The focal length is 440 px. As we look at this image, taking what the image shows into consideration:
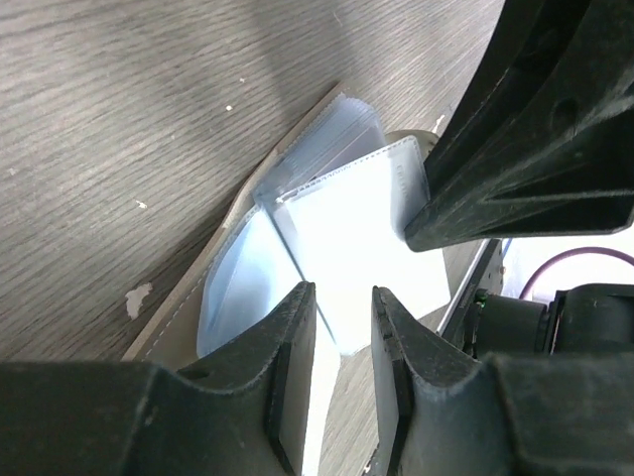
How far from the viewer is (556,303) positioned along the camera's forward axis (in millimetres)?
354

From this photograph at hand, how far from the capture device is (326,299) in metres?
0.175

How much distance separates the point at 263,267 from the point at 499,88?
9.7 cm

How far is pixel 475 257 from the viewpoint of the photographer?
40.2cm

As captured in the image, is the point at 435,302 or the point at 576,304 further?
the point at 576,304

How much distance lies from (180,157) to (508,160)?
9.9 centimetres

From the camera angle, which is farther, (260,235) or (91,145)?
(260,235)

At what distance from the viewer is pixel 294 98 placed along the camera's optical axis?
0.568 feet

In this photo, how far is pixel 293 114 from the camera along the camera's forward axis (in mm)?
174

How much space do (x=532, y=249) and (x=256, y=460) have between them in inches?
22.18

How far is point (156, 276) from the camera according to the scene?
133 mm

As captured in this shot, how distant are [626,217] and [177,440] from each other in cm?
15.6

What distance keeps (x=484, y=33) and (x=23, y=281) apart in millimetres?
372

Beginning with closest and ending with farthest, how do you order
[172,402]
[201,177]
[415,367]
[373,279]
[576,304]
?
[172,402]
[415,367]
[201,177]
[373,279]
[576,304]

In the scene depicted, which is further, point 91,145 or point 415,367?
point 91,145

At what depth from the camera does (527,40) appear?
0.398 feet

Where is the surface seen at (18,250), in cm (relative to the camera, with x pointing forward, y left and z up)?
(10.4, 6.8, -0.3)

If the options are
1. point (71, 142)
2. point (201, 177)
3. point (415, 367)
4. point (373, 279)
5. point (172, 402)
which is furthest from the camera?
point (373, 279)

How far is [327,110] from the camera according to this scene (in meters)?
0.186

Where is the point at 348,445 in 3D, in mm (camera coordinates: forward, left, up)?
(243, -18, -117)

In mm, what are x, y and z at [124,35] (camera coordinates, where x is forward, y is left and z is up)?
(117, 50, 53)

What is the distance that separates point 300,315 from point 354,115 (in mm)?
99

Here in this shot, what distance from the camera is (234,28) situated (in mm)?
145
